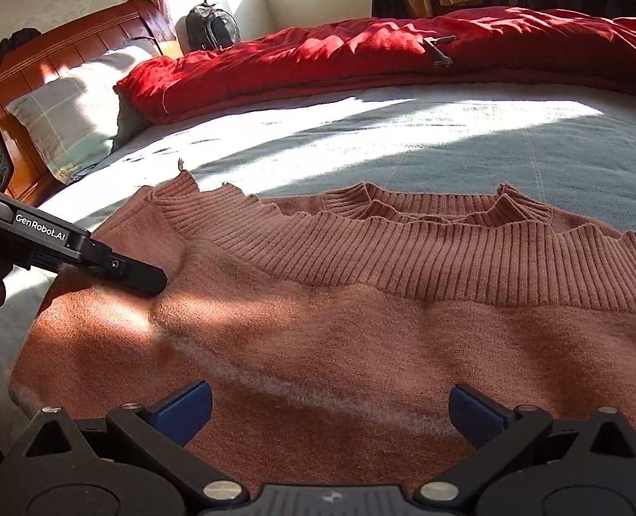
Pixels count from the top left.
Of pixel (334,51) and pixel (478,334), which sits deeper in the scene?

pixel (334,51)

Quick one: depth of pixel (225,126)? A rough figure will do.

about 76 centimetres

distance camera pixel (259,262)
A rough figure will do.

about 27 centimetres

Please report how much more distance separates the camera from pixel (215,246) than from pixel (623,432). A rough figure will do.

about 21 centimetres

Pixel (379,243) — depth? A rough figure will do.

about 27 centimetres

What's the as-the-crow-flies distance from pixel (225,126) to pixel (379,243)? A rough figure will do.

about 62 centimetres

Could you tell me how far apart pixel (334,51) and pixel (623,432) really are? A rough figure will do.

about 87 centimetres

